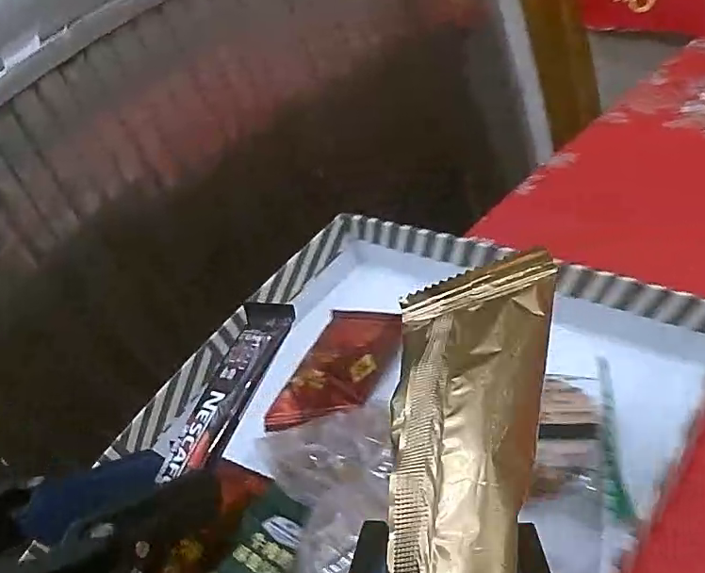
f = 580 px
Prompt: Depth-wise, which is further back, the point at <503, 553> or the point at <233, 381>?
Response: the point at <233, 381>

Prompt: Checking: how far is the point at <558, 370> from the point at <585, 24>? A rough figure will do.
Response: about 0.57 m

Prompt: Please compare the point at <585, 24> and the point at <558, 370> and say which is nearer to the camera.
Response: the point at <558, 370>

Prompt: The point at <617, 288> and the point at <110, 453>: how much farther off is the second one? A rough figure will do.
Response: about 0.04 m

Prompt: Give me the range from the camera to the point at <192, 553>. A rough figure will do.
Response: about 0.22 m

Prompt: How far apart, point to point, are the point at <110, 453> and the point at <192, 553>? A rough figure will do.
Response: about 0.07 m

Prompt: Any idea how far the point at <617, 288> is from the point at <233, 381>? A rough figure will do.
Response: about 0.16 m

